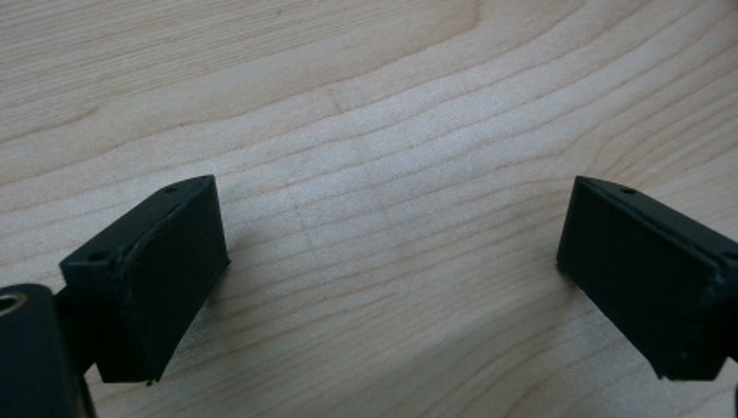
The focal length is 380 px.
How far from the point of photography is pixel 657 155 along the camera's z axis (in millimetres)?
117

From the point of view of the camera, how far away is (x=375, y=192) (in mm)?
110

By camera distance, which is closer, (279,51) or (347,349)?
(347,349)

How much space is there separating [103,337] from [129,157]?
2.69 inches

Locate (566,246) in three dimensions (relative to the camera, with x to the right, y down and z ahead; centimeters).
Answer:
(4.9, 0.9, 9.3)

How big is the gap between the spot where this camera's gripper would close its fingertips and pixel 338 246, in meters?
0.020

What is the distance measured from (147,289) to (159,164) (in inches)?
2.36

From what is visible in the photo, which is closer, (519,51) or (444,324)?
(444,324)

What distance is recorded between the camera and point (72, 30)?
131 millimetres

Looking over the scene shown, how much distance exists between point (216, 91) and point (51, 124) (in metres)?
0.051

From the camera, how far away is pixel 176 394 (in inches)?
3.52

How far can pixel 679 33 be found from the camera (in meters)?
0.138

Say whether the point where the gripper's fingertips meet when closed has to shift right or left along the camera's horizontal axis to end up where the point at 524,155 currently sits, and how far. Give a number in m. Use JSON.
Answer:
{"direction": "right", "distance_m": 0.043}

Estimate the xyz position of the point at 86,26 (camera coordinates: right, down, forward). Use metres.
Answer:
(-0.100, -0.064, 0.132)

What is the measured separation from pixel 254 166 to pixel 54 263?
59 mm

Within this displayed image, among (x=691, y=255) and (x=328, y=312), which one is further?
(x=328, y=312)

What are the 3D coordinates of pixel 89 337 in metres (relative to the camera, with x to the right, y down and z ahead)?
(-0.046, 0.021, 0.061)

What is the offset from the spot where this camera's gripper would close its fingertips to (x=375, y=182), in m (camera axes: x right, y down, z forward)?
(-0.003, -0.003, 0.004)

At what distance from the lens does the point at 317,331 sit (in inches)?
3.76

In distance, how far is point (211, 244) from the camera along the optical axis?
0.085 meters

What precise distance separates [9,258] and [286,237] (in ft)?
0.242

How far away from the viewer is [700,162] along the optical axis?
4.60 inches

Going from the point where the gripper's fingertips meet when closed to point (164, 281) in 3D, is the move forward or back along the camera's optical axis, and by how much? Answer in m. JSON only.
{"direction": "back", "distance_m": 0.038}

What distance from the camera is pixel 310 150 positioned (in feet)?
0.378

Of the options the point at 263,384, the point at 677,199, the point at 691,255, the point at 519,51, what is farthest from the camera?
the point at 519,51

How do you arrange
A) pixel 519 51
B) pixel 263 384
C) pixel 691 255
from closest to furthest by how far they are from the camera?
pixel 691 255 < pixel 263 384 < pixel 519 51

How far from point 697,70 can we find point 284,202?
0.487 ft
